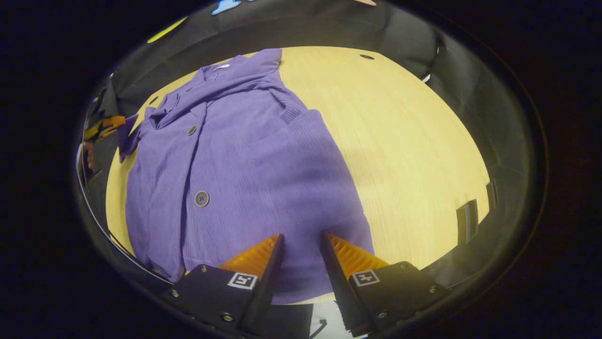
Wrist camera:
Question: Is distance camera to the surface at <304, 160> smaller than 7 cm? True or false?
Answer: false

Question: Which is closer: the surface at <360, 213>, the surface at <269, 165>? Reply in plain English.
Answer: The surface at <360, 213>.

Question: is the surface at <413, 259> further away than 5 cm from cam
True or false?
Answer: true

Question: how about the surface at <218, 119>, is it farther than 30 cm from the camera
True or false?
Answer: false

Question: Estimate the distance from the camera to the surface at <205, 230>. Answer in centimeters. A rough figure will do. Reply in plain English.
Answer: Roughly 13 cm from the viewpoint.

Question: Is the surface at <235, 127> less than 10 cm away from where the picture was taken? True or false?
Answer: false

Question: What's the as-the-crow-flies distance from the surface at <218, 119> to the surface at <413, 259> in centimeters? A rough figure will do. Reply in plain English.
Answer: Somewhere around 33 cm.

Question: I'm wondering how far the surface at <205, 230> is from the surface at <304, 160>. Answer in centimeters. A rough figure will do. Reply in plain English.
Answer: I get 14 cm.

